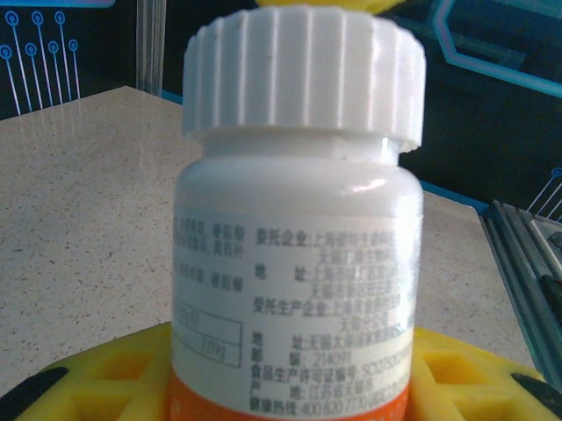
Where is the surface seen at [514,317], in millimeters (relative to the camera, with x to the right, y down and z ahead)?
(264, 122, 382)

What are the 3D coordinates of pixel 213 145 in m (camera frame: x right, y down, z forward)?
(-0.012, -0.011, 0.059)

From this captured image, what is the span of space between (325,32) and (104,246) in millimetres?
334

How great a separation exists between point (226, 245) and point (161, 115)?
612 millimetres

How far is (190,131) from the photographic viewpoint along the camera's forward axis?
0.201 feet

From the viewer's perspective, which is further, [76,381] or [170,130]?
[170,130]

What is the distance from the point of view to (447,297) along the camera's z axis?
0.38 m

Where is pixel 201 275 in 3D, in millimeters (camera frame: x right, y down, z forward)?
(-13, 11, 55)

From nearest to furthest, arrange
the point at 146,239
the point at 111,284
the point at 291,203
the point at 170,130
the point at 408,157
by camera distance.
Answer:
the point at 291,203
the point at 111,284
the point at 146,239
the point at 170,130
the point at 408,157

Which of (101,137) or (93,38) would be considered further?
(93,38)

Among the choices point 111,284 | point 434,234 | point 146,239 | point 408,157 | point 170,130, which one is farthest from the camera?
point 408,157

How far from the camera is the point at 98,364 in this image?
0.213 ft

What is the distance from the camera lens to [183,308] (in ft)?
0.19

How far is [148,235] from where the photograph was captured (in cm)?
35.4

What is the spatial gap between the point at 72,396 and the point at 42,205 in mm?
366

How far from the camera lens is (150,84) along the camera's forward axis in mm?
703

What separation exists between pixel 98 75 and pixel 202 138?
2.187 feet

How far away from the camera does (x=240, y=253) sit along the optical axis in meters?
0.05

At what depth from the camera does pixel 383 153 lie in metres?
0.06

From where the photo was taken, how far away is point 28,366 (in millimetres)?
227

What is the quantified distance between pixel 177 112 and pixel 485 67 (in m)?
0.53

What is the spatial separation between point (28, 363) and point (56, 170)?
253 millimetres

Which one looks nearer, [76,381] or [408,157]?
[76,381]
